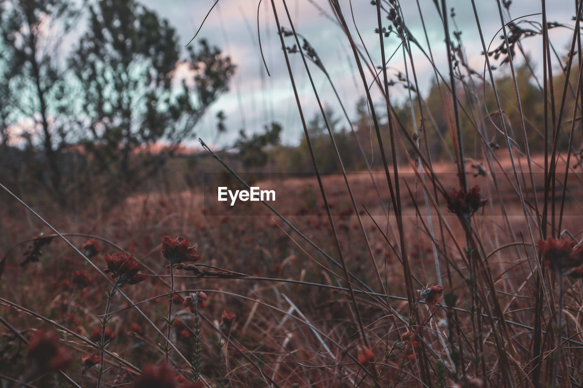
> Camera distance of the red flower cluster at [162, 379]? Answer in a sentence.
Its depth is about 11.0 inches.
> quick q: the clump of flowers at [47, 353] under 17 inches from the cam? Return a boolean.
true
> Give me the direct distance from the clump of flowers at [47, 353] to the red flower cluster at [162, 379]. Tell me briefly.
Just about 2.6 inches.
